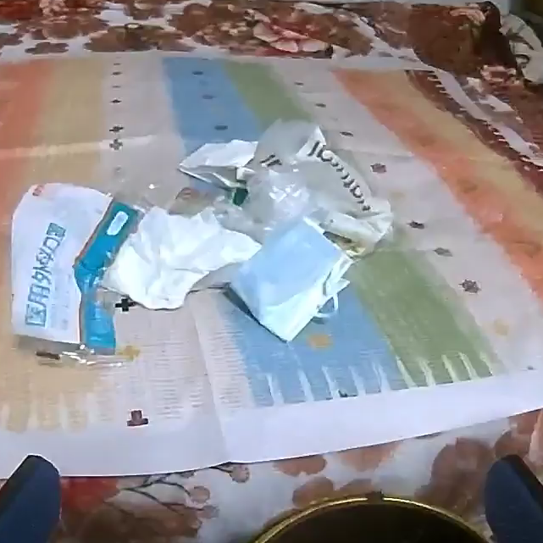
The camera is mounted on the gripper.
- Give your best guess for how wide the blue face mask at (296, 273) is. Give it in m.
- 0.081 m
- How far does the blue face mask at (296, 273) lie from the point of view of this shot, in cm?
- 39.7 cm
